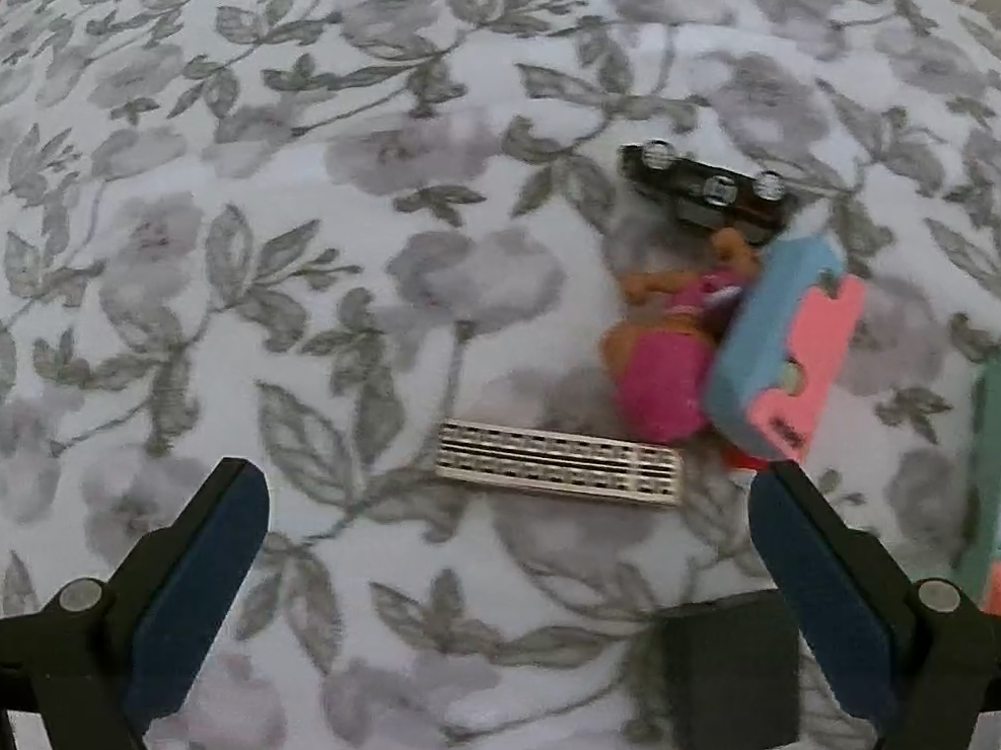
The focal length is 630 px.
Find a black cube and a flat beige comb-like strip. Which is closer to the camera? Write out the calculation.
Black cube: pixel (731, 678), depth ≈ 14.9 cm
Flat beige comb-like strip: pixel (559, 465), depth ≈ 19.5 cm
Compare the depths: 14.9 < 19.5
Closer: black cube
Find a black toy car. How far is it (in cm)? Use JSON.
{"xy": [711, 186], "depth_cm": 22.2}
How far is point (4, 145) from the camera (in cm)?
31.8
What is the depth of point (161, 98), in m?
0.312
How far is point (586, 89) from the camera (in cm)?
28.1
